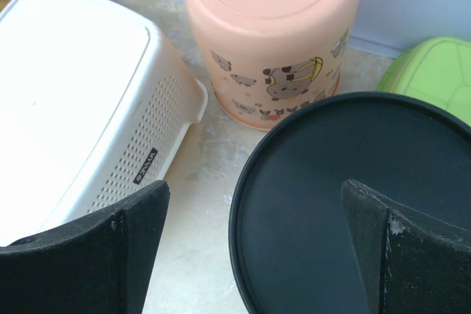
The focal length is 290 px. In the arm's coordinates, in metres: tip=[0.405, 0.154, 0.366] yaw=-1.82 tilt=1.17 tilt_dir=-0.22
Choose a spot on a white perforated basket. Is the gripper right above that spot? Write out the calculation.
White perforated basket: pixel (87, 96)
Spot straight below the gripper: (265, 206)
Error right in the image ~ -0.217 m
Error up in the image ~ 0.139 m
Image right, in the arm's axes = (cos(yaw), sin(yaw)) = (cos(-1.82), sin(-1.82)) = (-0.247, -0.969)
Image up, in the arm's axes = (-sin(yaw), cos(yaw)) = (0.969, -0.247)
Move = error right * image right + error up * image up = -0.217 * (-0.247, -0.969) + 0.139 * (0.969, -0.247) = (0.188, 0.176) m
Goal = tip + move = (0.405, 0.154) + (0.188, 0.176) = (0.593, 0.330) m
Length of the move = sqrt(0.188**2 + 0.176**2) = 0.258 m
Lined up (within 0.02 m)? 0.258 >= 0.02, so no
